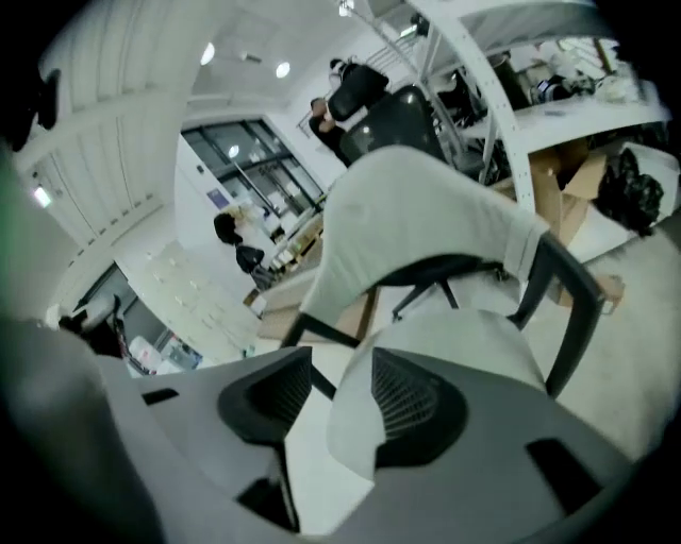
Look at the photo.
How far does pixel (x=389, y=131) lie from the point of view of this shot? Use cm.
60 cm
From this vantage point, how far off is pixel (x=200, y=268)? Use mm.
1894 mm
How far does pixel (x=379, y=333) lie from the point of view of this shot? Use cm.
43 cm
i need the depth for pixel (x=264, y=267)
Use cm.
271 cm
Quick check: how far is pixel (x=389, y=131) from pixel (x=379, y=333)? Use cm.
86 cm
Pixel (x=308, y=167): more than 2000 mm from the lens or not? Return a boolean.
True
